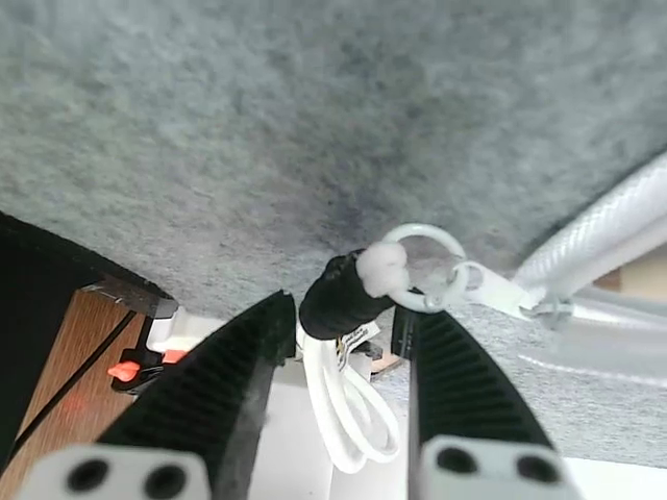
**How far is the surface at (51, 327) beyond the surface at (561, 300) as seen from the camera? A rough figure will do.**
45 mm

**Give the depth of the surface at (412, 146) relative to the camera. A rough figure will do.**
94 mm

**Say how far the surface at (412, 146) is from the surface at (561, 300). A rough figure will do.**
68 mm

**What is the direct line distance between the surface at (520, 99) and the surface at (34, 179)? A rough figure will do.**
126 mm

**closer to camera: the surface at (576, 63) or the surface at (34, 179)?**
The surface at (576, 63)

